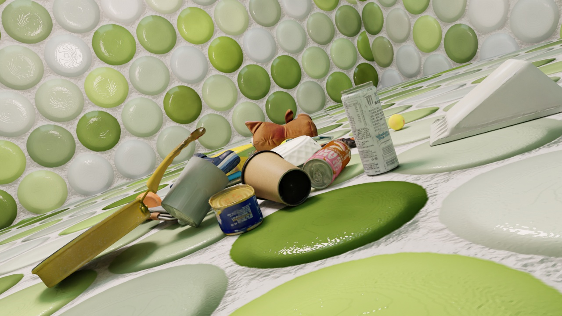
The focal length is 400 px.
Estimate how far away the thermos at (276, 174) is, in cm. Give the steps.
Edge pixels: (246, 160), (305, 199)
Actual span across the line of sight ≈ 12.3 cm
Span in the image = √((305 - 246)² + (199 - 160)²) = 71 px
Distance from the camera = focal length · actual span / span in the image = 400 · 12.3 / 71 = 69.3 cm
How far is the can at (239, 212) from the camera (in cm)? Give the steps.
Edge pixels: (228, 187), (246, 231)
Actual span across the line of sight ≈ 7.8 cm
Span in the image = √((246 - 228)² + (231 - 187)²) = 48 px
Distance from the camera = focal length · actual span / span in the image = 400 · 7.8 / 48 = 65.0 cm
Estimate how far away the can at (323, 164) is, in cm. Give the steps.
Edge pixels: (349, 147), (311, 186)
Actual span across the line of sight ≈ 10.0 cm
Span in the image = √((349 - 311)² + (186 - 147)²) = 54 px
Distance from the camera = focal length · actual span / span in the image = 400 · 10.0 / 54 = 74.1 cm
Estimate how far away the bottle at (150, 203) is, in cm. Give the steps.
Edge pixels: (144, 192), (158, 220)
Actual span across the line of sight ≈ 7.8 cm
Span in the image = √((158 - 144)² + (220 - 192)²) = 31 px
Distance from the camera = focal length · actual span / span in the image = 400 · 7.8 / 31 = 100.6 cm
